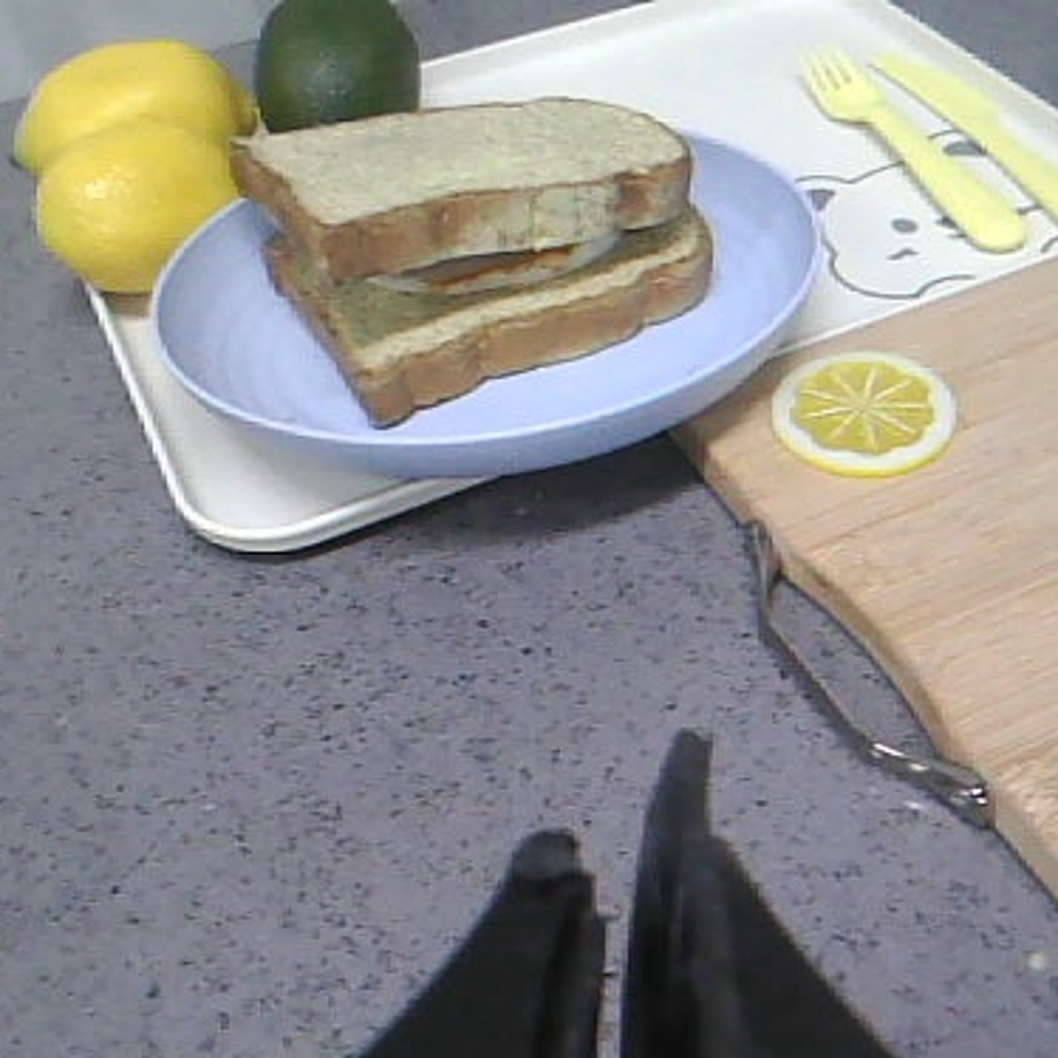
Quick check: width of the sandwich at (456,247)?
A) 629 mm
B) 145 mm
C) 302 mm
B

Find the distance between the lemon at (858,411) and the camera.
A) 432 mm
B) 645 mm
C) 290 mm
A

